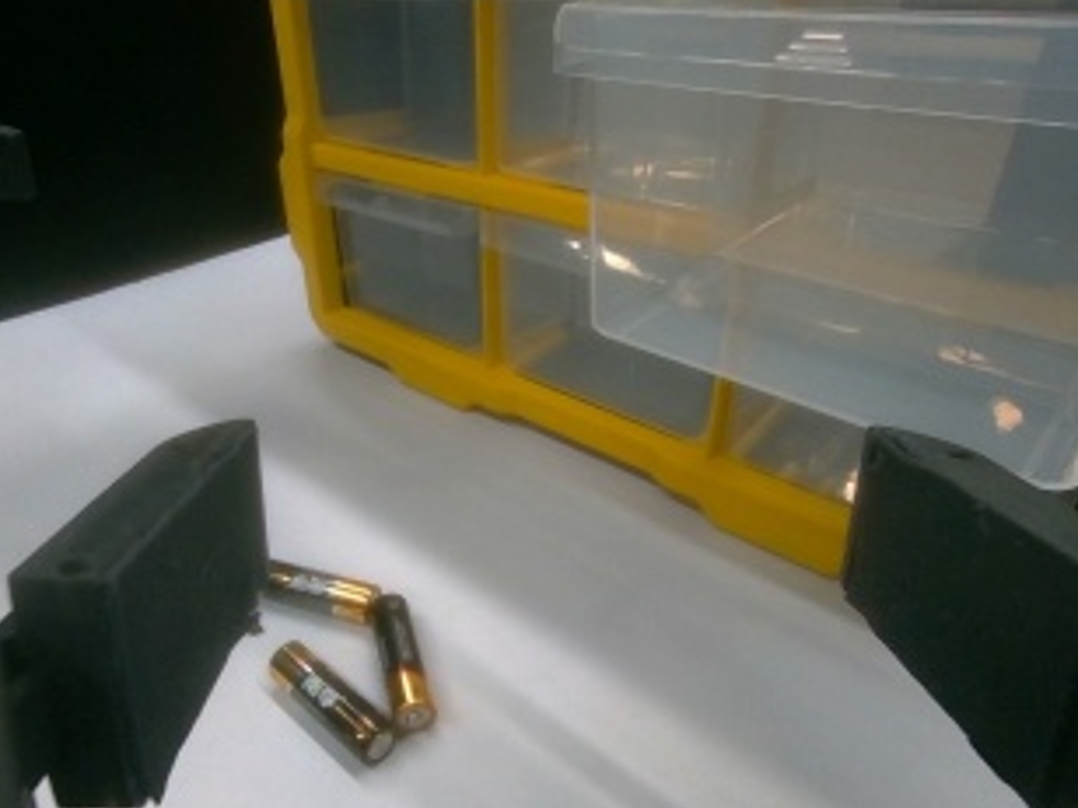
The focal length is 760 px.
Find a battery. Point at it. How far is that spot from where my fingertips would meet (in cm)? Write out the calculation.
Where the fingertips would meet: at (544, 467), depth ≈ 11.2 cm
Battery: at (341, 708), depth ≈ 22.4 cm
Forward = object depth - fingertip depth = 22.4 - 11.2 = 11.2 cm
Right of the fingertips ≈ -5.1 cm
Down from the fingertips ≈ 7.9 cm
Straight-line distance = sqrt(forward^2 + right^2 + down^2) = sqrt(11.2^2 + (-5.1)^2 + 7.9^2) = 14.6 cm
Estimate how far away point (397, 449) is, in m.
0.361
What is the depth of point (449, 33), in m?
0.315
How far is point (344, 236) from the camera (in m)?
0.424
